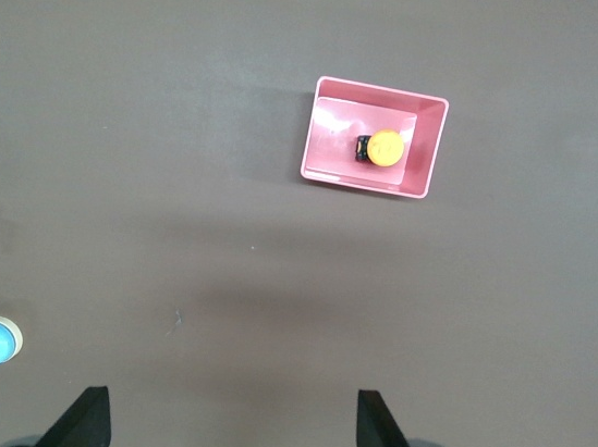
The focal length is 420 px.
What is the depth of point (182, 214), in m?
0.543
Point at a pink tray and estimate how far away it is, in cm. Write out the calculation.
Location: (351, 109)
Opposite edges: (310, 126), (436, 150)
Apparent size = sqrt((436 - 310)^2 + (150 - 126)^2) = 128 px
Actual size ≈ 15.1 cm
Distance = focal length * actual size / apparent size = 420 * 15.1 / 128 = 49.5 cm
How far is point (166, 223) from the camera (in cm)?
54.5
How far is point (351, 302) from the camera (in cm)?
57.0
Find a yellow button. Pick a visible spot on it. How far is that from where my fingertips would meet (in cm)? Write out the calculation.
Where the fingertips would meet: pixel (237, 400), depth ≈ 16.4 cm
Yellow button: pixel (385, 147), depth ≈ 44.7 cm
Ahead = object depth - fingertip depth = 44.7 - 16.4 = 28.3 cm
Right of the fingertips ≈ 13.8 cm
Down from the fingertips ≈ -16.6 cm
Total distance = sqrt(ahead^2 + right^2 + down^2) = sqrt(28.3^2 + 13.8^2 + (-16.6)^2) = 35.6 cm
